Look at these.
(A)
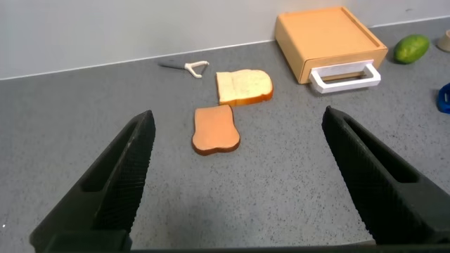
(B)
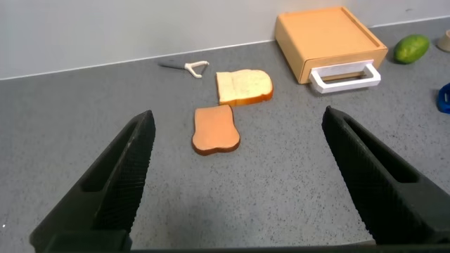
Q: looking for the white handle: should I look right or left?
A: Right
